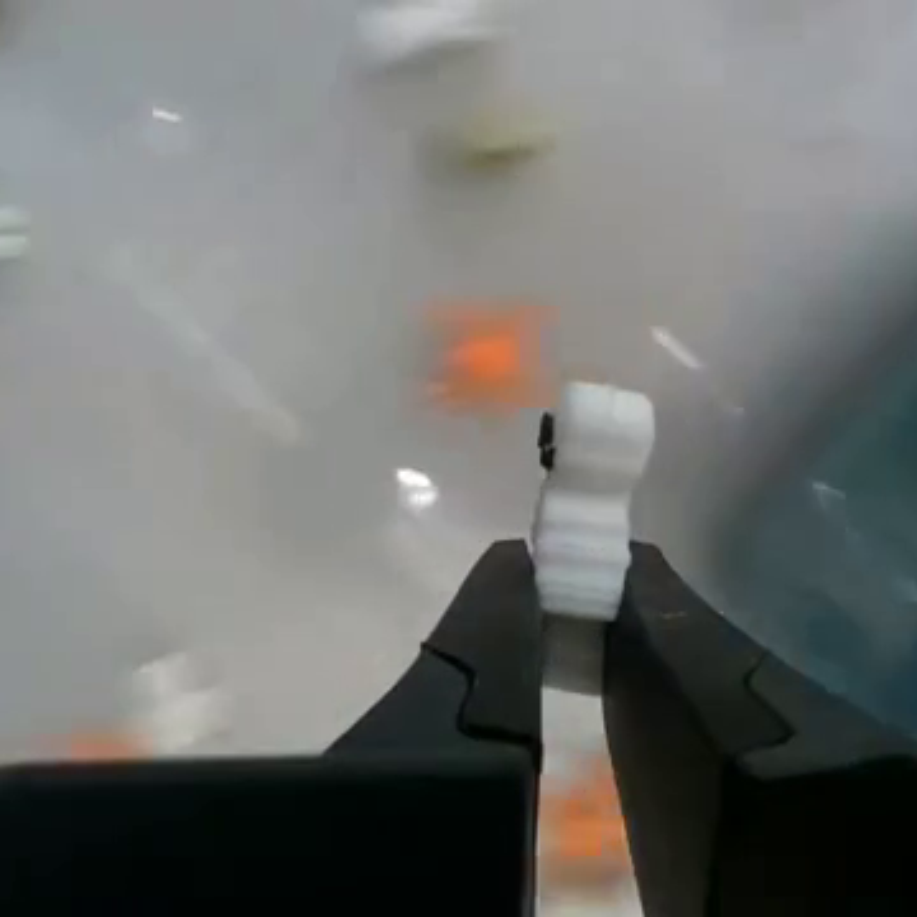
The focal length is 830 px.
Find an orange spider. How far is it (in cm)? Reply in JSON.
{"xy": [487, 329], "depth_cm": 20.0}
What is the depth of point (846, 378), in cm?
20.3
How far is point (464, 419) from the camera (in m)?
0.20
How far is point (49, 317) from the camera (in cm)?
19.8
